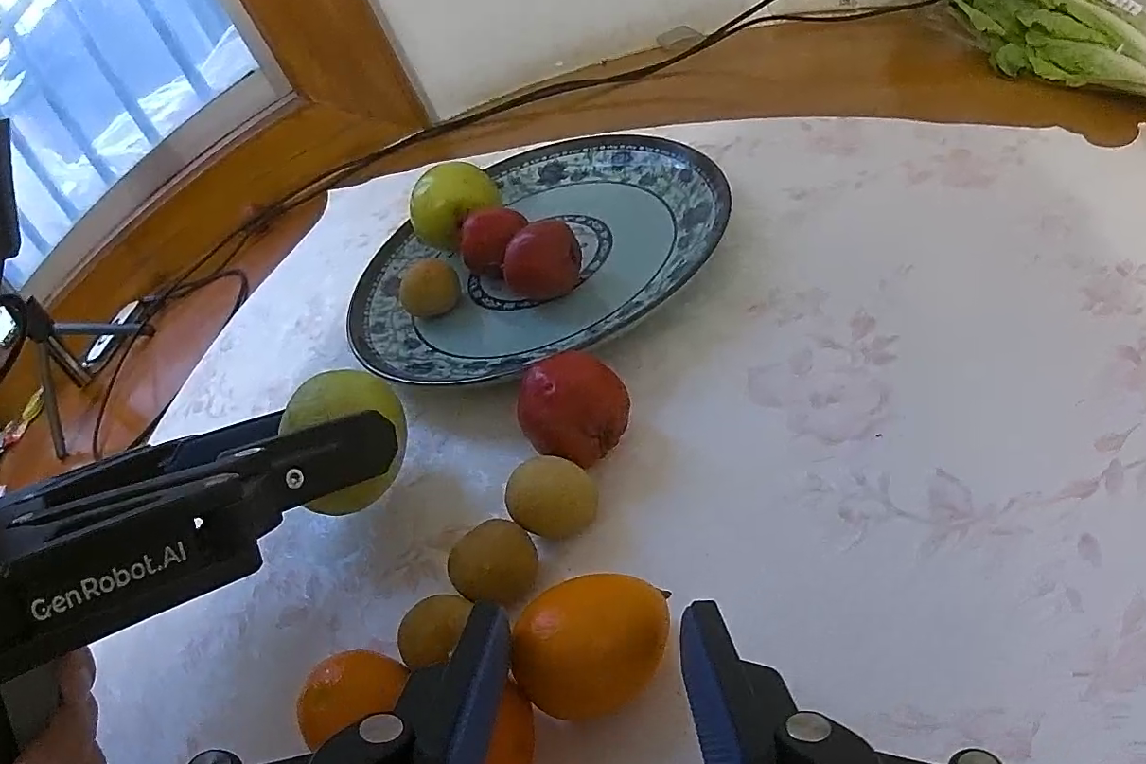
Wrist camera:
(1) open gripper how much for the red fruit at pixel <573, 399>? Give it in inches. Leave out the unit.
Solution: 1.3
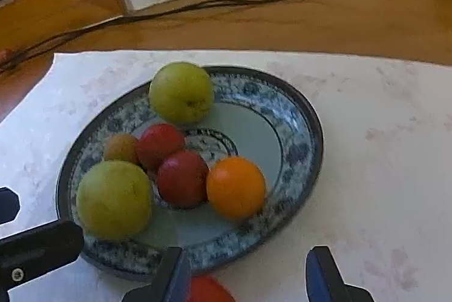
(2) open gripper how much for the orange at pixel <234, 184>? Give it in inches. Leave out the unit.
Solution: 1.2
